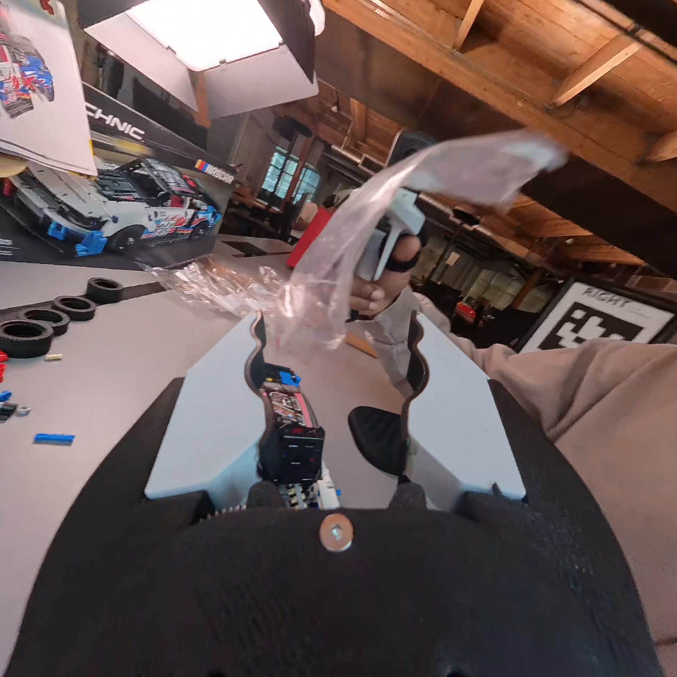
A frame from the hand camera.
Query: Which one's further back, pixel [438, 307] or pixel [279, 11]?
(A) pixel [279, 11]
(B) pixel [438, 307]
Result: B
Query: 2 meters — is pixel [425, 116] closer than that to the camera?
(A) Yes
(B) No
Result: B
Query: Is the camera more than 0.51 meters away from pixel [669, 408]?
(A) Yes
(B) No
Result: B
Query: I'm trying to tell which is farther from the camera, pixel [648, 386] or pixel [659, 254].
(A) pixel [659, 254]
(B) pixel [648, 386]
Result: A
